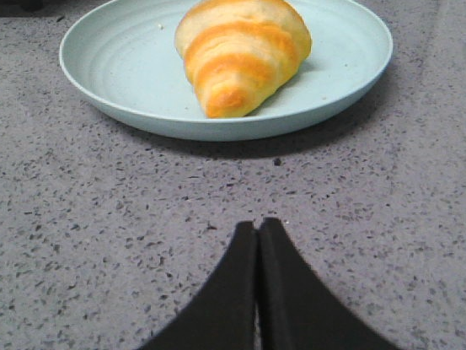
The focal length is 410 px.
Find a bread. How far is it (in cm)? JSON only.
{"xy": [243, 45], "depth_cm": 22.7}
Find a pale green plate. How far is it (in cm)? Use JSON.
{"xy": [116, 63], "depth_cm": 27.8}
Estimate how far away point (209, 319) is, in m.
0.07
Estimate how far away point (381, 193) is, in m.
0.19
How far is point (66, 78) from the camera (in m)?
0.27
